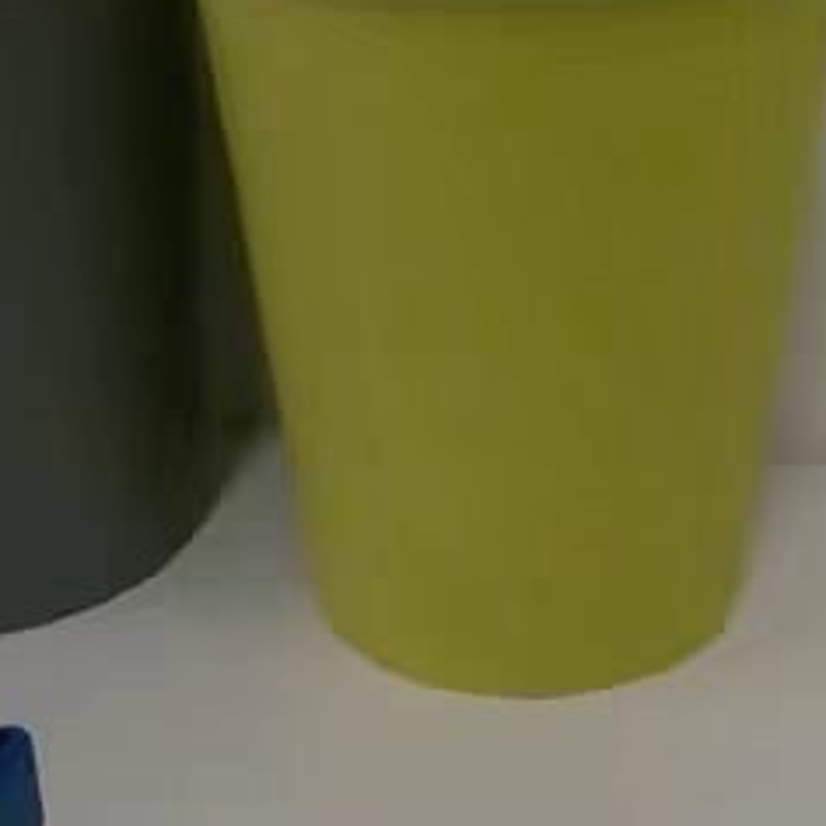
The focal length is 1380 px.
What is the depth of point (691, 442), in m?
0.415
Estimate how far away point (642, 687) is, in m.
0.450
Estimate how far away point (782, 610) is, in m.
0.493
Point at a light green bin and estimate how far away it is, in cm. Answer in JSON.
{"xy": [530, 281], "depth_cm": 37.1}
